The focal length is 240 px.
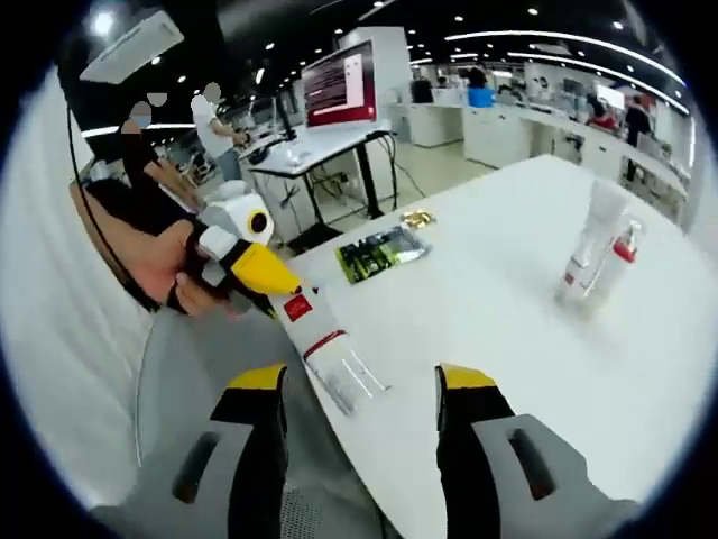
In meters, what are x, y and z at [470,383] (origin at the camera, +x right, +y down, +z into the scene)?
(0.047, 0.051, 0.085)

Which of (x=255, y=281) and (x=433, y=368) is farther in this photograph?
(x=433, y=368)

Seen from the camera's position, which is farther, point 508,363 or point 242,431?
point 508,363

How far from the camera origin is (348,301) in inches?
14.37

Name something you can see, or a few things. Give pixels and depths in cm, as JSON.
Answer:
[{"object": "white tube", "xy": [328, 343], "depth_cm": 11.6}]

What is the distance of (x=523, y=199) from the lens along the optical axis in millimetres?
486

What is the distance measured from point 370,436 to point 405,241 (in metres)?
0.338

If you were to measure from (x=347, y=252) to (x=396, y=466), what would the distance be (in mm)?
371

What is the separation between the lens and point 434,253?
0.407m

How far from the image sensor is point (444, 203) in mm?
531

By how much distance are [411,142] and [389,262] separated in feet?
12.853

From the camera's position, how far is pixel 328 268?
1.433 feet

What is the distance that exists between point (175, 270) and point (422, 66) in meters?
5.817

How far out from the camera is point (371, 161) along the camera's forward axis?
75.10 inches

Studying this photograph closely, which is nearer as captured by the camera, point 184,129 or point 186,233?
point 186,233

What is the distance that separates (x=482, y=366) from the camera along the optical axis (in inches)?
9.33

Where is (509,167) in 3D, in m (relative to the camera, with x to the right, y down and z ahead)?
(0.509, -0.333, 0.646)

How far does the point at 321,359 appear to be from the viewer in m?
0.111
